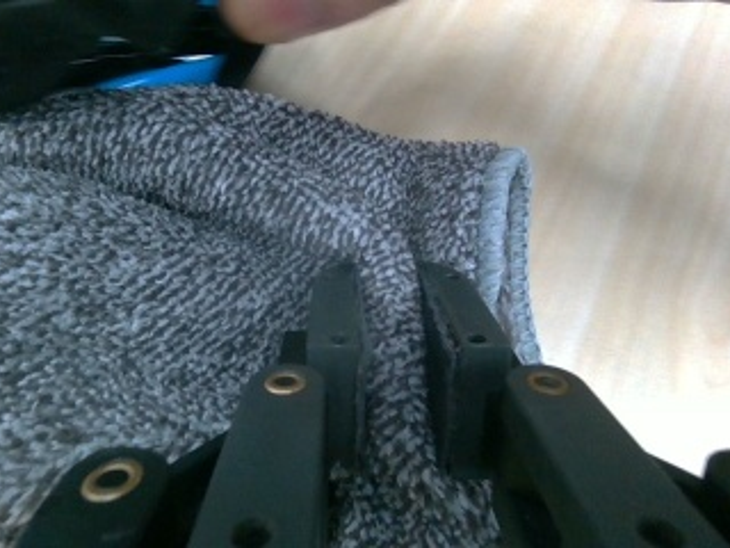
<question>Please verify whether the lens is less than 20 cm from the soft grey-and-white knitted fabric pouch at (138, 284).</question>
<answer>Yes.</answer>
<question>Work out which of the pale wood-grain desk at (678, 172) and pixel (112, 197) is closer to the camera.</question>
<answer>pixel (112, 197)</answer>
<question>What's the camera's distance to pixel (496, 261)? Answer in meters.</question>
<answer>0.101</answer>
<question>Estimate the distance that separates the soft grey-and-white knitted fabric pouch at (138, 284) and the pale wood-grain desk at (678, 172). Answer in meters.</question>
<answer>0.170</answer>
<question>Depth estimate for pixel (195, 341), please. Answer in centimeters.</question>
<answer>8.9</answer>
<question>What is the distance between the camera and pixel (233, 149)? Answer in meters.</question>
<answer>0.097</answer>
